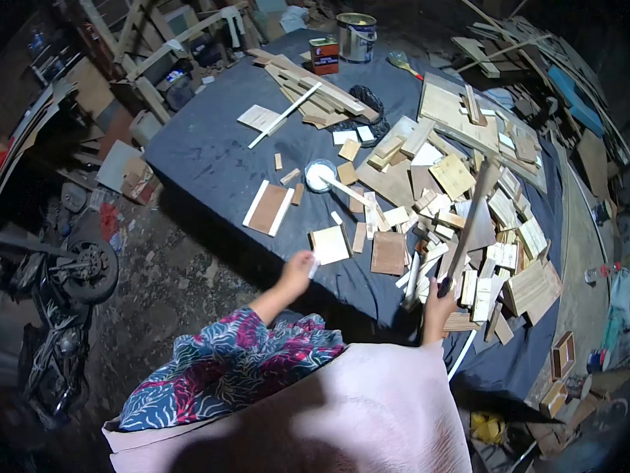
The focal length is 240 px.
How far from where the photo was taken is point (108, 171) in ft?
5.18

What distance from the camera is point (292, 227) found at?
68.4cm

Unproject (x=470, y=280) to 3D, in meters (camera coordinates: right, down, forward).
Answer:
(0.437, 0.122, 0.569)

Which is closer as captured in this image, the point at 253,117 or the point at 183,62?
the point at 253,117

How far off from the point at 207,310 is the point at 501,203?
5.162 feet

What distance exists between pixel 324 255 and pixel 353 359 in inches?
16.44

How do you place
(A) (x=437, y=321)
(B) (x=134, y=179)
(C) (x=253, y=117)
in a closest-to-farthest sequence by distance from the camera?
(A) (x=437, y=321)
(C) (x=253, y=117)
(B) (x=134, y=179)

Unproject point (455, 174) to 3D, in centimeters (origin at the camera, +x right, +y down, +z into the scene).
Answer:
(43.1, -18.9, 63.3)

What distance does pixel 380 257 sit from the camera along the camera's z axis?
636mm

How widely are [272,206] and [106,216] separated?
2027 mm

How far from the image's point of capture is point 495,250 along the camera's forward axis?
0.58m

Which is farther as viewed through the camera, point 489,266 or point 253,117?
point 253,117

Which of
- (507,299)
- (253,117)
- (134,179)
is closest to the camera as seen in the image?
(507,299)

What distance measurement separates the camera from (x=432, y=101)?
78.5 cm

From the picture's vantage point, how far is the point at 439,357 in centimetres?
37.9

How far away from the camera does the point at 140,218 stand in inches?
63.62

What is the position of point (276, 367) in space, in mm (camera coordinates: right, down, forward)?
(-40, 139, 228)

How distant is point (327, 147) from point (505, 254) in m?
0.67

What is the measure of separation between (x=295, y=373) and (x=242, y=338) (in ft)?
0.60

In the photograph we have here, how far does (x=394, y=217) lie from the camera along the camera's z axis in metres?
0.66

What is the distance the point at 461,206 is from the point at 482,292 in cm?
25.8

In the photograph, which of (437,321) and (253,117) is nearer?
(437,321)

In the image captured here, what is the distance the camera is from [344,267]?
2.099 feet
